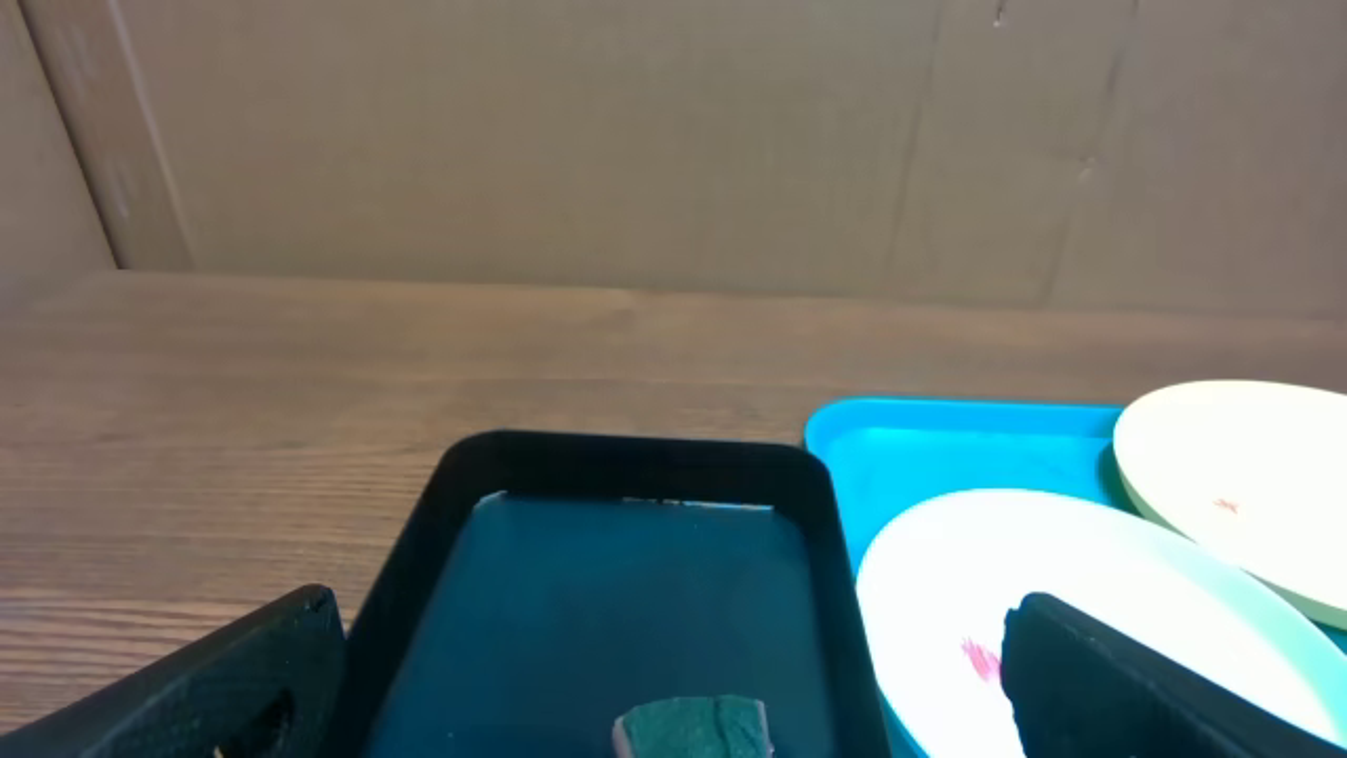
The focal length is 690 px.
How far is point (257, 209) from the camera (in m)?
0.612
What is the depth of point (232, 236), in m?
0.625
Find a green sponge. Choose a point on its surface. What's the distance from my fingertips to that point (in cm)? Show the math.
Where the fingertips would meet: at (670, 622), depth ≈ 9.5 cm
Green sponge: at (680, 727), depth ≈ 22.7 cm
Forward = object depth − fingertip depth = 22.7 − 9.5 = 13.2 cm
Right of the fingertips ≈ 0.2 cm
Down from the fingertips ≈ 8.2 cm
Distance = √(forward² + right² + down²) = √(13.2² + 0.2² + 8.2²) = 15.5 cm
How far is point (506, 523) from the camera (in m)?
0.348
